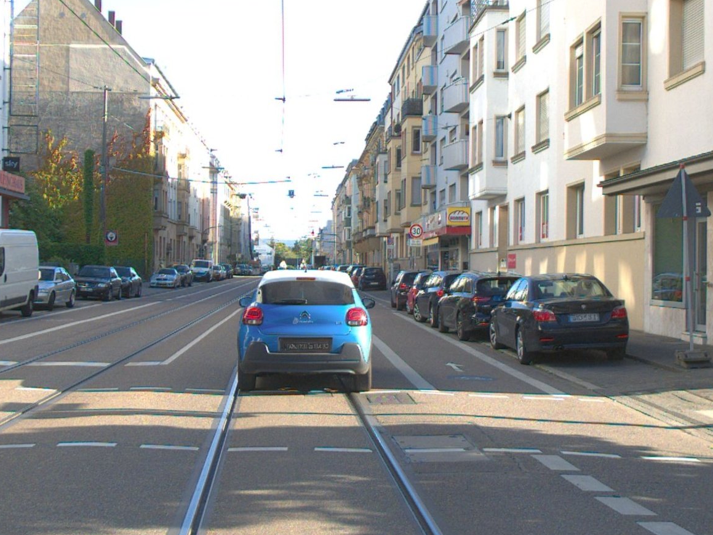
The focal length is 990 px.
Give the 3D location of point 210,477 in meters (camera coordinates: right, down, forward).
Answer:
(-1.06, 1.45, 7.19)

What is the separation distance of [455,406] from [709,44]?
12.2 m

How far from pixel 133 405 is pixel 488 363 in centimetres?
768

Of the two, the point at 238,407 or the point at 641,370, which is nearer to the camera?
the point at 238,407

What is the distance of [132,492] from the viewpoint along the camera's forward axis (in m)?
6.78

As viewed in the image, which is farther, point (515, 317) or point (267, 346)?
point (515, 317)

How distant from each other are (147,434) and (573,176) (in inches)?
862

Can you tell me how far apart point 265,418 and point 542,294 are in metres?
7.97

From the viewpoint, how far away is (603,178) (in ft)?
85.5

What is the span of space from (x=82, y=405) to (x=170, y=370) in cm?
364

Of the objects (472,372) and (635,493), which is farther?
(472,372)

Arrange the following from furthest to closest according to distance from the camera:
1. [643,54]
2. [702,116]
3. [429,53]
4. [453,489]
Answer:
1. [429,53]
2. [643,54]
3. [702,116]
4. [453,489]

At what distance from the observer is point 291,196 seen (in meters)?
59.1

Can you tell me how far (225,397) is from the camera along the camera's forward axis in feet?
38.7

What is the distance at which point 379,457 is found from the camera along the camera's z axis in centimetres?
813

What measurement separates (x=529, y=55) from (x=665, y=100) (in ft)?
44.3

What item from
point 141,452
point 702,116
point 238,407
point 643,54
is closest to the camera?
point 141,452

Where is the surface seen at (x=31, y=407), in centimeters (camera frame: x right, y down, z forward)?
(-356, 146, 1086)

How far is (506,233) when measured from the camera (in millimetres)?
39249

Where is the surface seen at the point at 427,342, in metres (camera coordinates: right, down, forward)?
(1.50, 1.51, 21.05)

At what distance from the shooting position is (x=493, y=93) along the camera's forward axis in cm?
3791

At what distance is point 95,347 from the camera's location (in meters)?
18.9

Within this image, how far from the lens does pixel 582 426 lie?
10063mm
